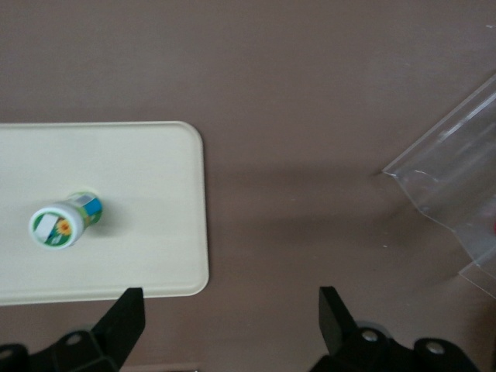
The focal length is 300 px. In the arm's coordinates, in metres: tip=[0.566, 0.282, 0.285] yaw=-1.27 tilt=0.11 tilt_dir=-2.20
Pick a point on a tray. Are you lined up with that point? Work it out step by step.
Tray: pixel (146, 178)
Going straight down, the gripper lands at: (232, 179)
Gap right in the picture ≈ -0.124 m
Gap up in the picture ≈ 0.007 m
Picture right, in the arm's axes = (cos(yaw), sin(yaw)) = (cos(-1.27), sin(-1.27)) = (0.296, -0.955)
Picture up, in the arm's axes = (-sin(yaw), cos(yaw)) = (0.955, 0.296)
Move = gap right × picture right + gap up × picture up = -0.124 × (0.296, -0.955) + 0.007 × (0.955, 0.296) = (-0.030, 0.120) m
Target = tip + move = (0.566, 0.282) + (-0.030, 0.120) = (0.536, 0.402) m
Length of the move = √((-0.030)² + 0.120²) = 0.124 m
Lined up (within 0.02 m)? 0.124 ≥ 0.02, so no
